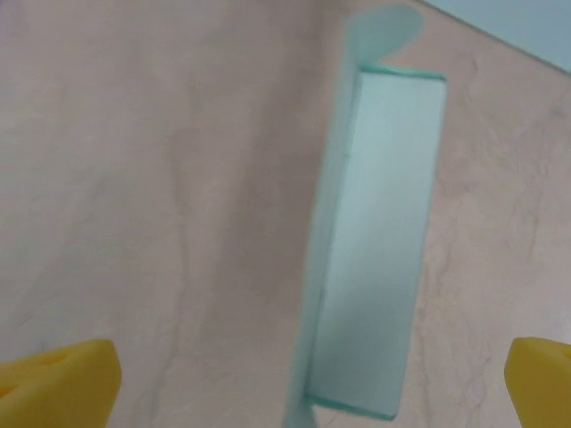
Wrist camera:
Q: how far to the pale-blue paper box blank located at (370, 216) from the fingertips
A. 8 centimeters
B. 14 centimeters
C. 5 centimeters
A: A
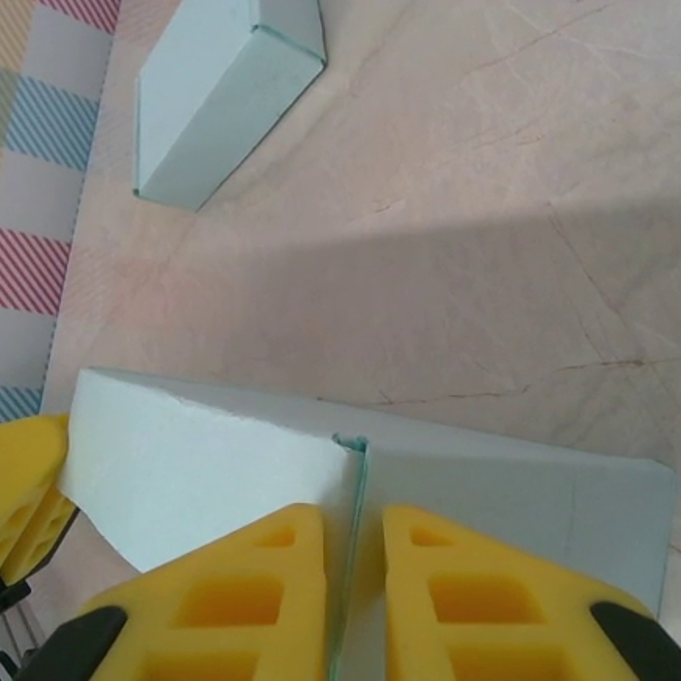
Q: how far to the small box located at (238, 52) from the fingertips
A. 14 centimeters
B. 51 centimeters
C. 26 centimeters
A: C
